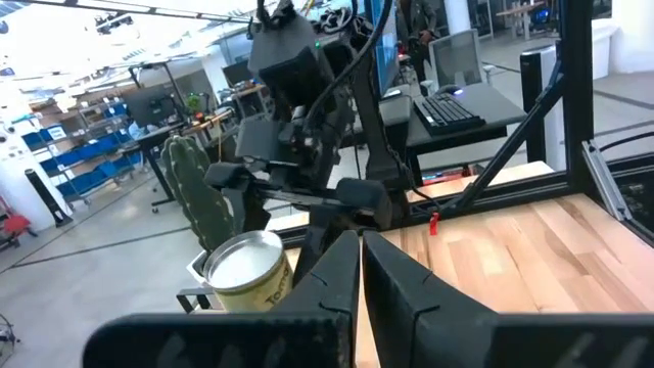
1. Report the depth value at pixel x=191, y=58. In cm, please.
Maybe 524.0 centimeters.
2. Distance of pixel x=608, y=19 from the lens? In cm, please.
The camera is 371.5 centimeters from pixel x=608, y=19.
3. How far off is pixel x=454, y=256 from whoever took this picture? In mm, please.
It's roughly 596 millimeters from the lens.
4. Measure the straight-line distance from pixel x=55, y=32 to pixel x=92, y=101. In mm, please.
Somewhere around 1016 millimeters.
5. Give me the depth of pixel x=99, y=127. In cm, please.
Maybe 526.6 centimeters.
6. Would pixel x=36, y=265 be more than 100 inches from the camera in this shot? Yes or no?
yes
